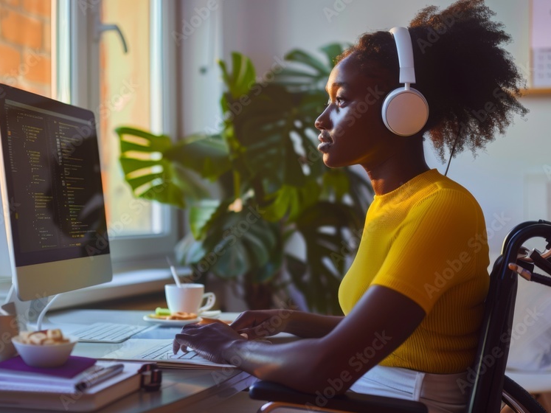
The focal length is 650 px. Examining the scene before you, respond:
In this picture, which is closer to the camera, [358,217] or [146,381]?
[146,381]

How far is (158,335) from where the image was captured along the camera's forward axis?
1.32 metres

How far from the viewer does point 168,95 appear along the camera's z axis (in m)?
2.72

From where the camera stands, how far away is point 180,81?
2.79 metres

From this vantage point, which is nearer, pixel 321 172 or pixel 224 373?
pixel 224 373

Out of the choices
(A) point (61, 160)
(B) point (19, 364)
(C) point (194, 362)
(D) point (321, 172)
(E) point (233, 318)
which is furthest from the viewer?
(D) point (321, 172)

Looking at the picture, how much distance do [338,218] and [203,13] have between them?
3.57 ft

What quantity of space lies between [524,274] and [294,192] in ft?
4.69

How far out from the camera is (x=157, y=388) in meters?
0.93

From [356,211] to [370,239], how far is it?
1246 millimetres

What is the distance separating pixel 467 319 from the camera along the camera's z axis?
3.36ft

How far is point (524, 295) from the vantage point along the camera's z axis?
219 cm

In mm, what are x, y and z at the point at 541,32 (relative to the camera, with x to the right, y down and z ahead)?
(965, -634, 2333)

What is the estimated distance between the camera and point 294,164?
7.12 ft

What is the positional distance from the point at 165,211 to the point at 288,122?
2.39 feet

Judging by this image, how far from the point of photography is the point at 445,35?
1189 mm

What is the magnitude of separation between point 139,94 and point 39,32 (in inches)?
23.7

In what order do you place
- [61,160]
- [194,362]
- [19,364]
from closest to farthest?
1. [19,364]
2. [194,362]
3. [61,160]

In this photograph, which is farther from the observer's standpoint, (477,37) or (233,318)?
(233,318)

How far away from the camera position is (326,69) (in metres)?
2.44

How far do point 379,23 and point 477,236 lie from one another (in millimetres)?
1761

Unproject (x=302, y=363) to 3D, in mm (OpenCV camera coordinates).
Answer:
(39, 223, 917)

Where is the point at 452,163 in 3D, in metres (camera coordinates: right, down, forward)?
(0.68, -0.17, 2.49)
